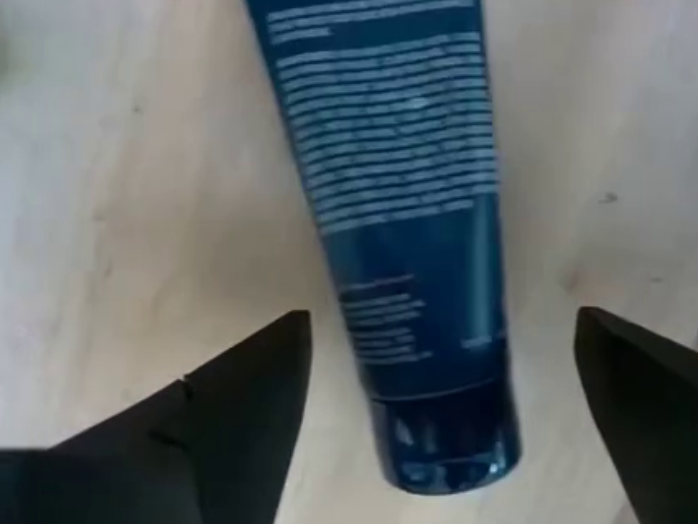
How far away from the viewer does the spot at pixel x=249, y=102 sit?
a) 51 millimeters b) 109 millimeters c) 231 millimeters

b

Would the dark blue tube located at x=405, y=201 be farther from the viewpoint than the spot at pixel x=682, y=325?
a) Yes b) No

b

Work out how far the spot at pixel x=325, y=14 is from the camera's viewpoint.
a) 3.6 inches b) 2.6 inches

a

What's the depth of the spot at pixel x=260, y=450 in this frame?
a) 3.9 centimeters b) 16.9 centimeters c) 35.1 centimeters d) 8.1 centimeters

d

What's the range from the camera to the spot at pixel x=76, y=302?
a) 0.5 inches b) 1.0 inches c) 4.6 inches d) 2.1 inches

c

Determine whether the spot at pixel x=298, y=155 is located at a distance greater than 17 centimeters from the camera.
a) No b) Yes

a

